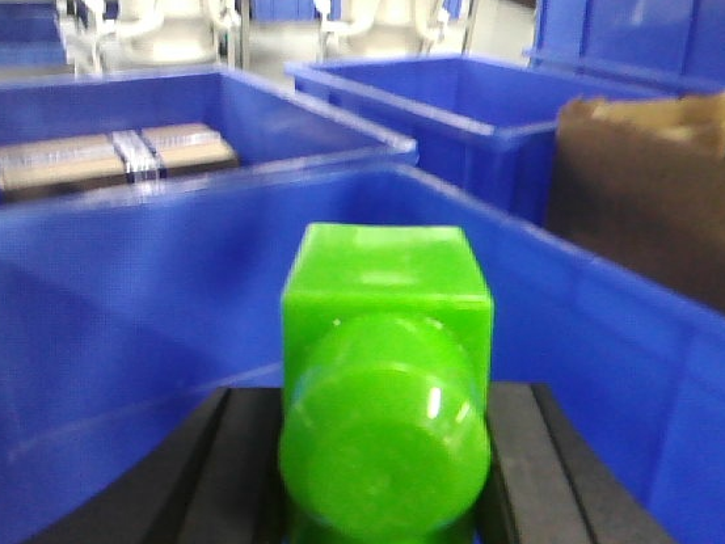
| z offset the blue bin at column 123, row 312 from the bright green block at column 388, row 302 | 35.4 cm |
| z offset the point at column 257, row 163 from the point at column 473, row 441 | 69.2 cm |
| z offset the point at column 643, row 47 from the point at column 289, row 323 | 81.9 cm |
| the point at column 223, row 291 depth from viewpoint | 48.2 cm |
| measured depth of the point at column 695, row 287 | 49.6 cm |
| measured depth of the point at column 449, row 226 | 46.0 cm |
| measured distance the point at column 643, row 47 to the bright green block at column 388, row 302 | 96.8 cm |
